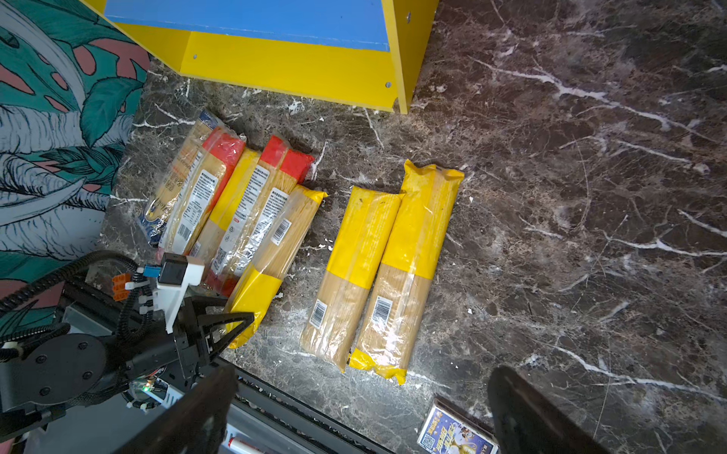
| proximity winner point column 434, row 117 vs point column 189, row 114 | point column 434, row 117 |
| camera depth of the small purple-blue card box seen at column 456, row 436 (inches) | 14.0 |
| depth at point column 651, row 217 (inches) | 13.2 |
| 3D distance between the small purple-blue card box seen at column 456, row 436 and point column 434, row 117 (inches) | 17.5 |
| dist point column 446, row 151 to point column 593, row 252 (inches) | 9.5 |
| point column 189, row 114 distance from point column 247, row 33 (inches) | 11.3 |
